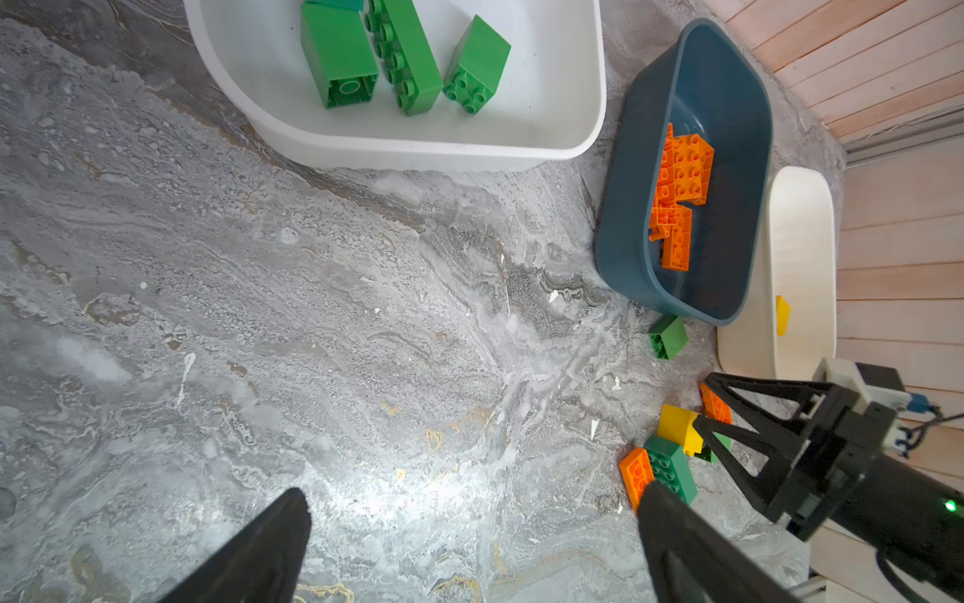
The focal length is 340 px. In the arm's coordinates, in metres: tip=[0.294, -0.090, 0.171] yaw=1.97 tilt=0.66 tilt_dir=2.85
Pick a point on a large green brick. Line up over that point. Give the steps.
Large green brick: at (393, 23)
Spot straight below the gripper: (366, 395)
Error right in the image ≈ 0.008 m
Error up in the image ≈ 0.220 m
Image right, in the arm's axes = (cos(yaw), sin(yaw)) = (cos(1.97), sin(1.97)) = (-0.389, 0.921)
Image up, in the arm's axes = (-sin(yaw), cos(yaw)) = (-0.921, -0.389)
Move = error right × image right + error up × image up = 0.008 × (-0.389, 0.921) + 0.220 × (-0.921, -0.389) = (-0.206, -0.078) m
Goal = tip + move = (0.294, -0.090) + (-0.206, -0.078) = (0.088, -0.168) m
Distance to move = √((-0.206)² + (-0.078)²) = 0.220 m
Lined up already (within 0.02 m)? 0.220 ≥ 0.02, so no
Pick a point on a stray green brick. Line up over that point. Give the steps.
Stray green brick: at (473, 74)
Spot straight below the gripper: (366, 395)
Error right in the image ≈ 0.063 m
Error up in the image ≈ 0.207 m
Image right, in the arm's axes = (cos(yaw), sin(yaw)) = (cos(1.97), sin(1.97)) = (-0.389, 0.921)
Image up, in the arm's axes = (-sin(yaw), cos(yaw)) = (-0.921, -0.389)
Move = error right × image right + error up × image up = 0.063 × (-0.389, 0.921) + 0.207 × (-0.921, -0.389) = (-0.215, -0.022) m
Goal = tip + move = (0.294, -0.090) + (-0.215, -0.022) = (0.079, -0.112) m
Distance to move = √((-0.215)² + (-0.022)²) = 0.216 m
Lined up already (within 0.02 m)? 0.216 ≥ 0.02, so no
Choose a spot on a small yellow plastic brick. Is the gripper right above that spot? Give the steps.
Small yellow plastic brick: at (678, 430)
Spot straight below the gripper: (366, 395)
Error right in the image ≈ 0.318 m
Error up in the image ≈ -0.062 m
Image right, in the arm's axes = (cos(yaw), sin(yaw)) = (cos(1.97), sin(1.97)) = (-0.389, 0.921)
Image up, in the arm's axes = (-sin(yaw), cos(yaw)) = (-0.921, -0.389)
Move = error right × image right + error up × image up = 0.318 × (-0.389, 0.921) + (-0.062) × (-0.921, -0.389) = (-0.067, 0.317) m
Goal = tip + move = (0.294, -0.090) + (-0.067, 0.317) = (0.227, 0.227) m
Distance to move = √((-0.067)² + 0.317²) = 0.324 m
Lined up (within 0.02 m)? 0.324 ≥ 0.02, so no
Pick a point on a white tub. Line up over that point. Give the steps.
White tub: at (540, 120)
Spot straight below the gripper: (366, 395)
Error right in the image ≈ 0.140 m
Error up in the image ≈ 0.209 m
Image right, in the arm's axes = (cos(yaw), sin(yaw)) = (cos(1.97), sin(1.97)) = (-0.389, 0.921)
Image up, in the arm's axes = (-sin(yaw), cos(yaw)) = (-0.921, -0.389)
Move = error right × image right + error up × image up = 0.140 × (-0.389, 0.921) + 0.209 × (-0.921, -0.389) = (-0.247, 0.048) m
Goal = tip + move = (0.294, -0.090) + (-0.247, 0.048) = (0.047, -0.042) m
Distance to move = √((-0.247)² + 0.048²) = 0.252 m
Lined up already (within 0.02 m)? 0.252 ≥ 0.02, so no
